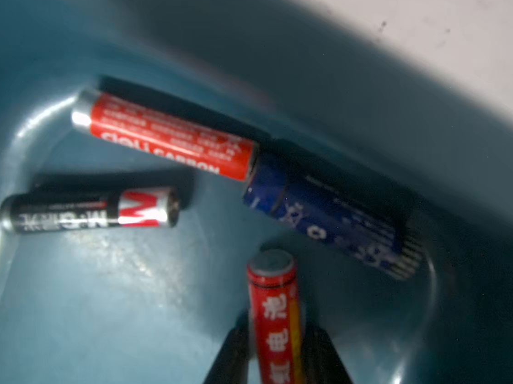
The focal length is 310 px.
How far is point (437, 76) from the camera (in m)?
0.08
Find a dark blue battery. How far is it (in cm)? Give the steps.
Pixel: (333, 216)
Edge pixels: (248, 173), (422, 263)
Span in pixels = sqrt((422 - 248)**2 + (263 - 173)**2) = 196 px
True span ~ 5.1 cm
Depth = focal length * true span / span in pixels = 310 * 5.1 / 196 = 8.1 cm
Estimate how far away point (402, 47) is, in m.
0.08
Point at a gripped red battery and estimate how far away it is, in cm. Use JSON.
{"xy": [276, 344], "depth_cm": 8.2}
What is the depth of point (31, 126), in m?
0.07
